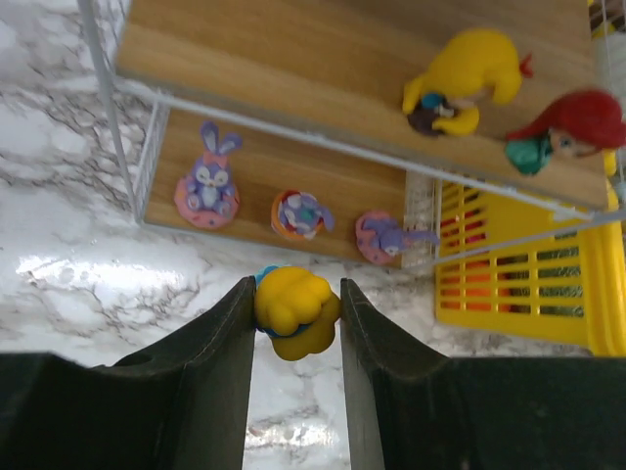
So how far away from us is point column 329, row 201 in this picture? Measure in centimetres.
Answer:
Point column 329, row 201 appears at a camera distance of 44.5 cm.
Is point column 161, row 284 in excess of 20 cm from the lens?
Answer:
yes
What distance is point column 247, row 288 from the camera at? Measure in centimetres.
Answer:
In this image, the depth of point column 247, row 288 is roughly 13.1 cm.
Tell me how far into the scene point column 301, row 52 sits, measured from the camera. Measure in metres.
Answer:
The distance between the lens and point column 301, row 52 is 0.188 m.
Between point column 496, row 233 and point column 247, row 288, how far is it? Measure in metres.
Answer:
In the real scene, point column 247, row 288 and point column 496, row 233 are separated by 0.321 m, point to point.
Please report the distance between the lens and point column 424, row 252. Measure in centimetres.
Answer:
The distance from the camera to point column 424, row 252 is 49.0 cm.
